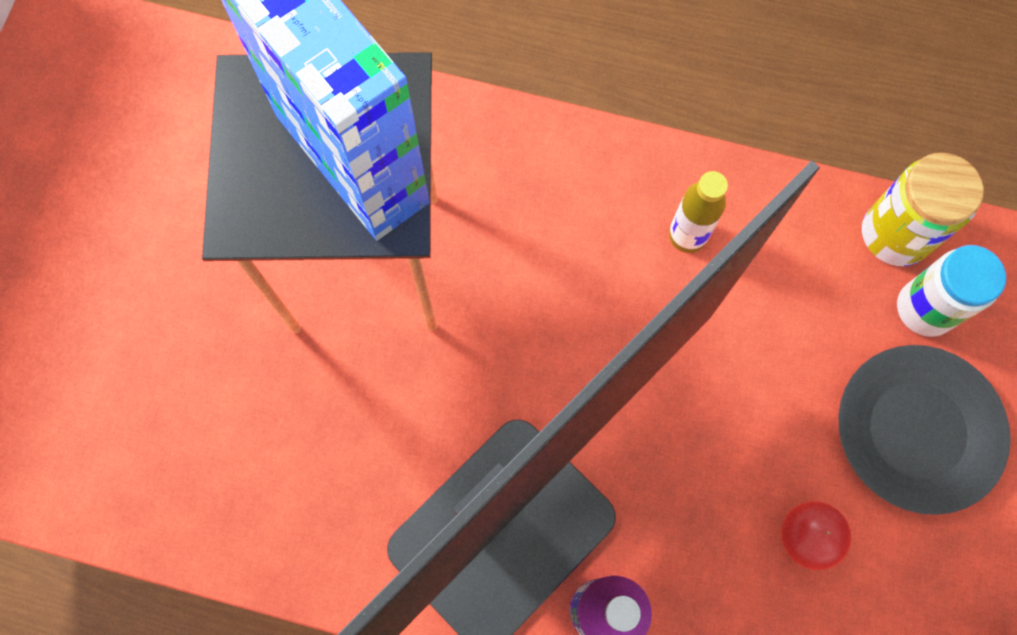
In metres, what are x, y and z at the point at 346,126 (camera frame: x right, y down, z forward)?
(-0.110, -0.130, 0.675)

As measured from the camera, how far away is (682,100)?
217.8cm

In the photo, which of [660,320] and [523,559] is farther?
[523,559]

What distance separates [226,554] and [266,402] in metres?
0.175

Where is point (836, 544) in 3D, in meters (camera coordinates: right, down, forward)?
(0.345, 0.239, 1.046)

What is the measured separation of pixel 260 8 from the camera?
687 millimetres

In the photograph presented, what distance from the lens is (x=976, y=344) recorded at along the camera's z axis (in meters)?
1.173

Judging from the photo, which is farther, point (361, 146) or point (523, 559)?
point (523, 559)

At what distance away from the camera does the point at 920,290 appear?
1114 mm

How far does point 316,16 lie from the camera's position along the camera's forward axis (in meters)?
0.686

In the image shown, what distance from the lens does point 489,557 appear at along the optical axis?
3.591ft

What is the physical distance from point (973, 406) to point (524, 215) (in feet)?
1.863

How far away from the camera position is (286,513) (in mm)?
1117

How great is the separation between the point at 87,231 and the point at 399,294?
38.9 cm

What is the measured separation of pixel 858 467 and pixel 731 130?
119.5 centimetres

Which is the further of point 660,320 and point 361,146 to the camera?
point 361,146

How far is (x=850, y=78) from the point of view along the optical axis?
219.3 cm

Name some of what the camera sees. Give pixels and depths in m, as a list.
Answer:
- plate (924, 429): 1.141 m
- bottle (698, 213): 1.094 m
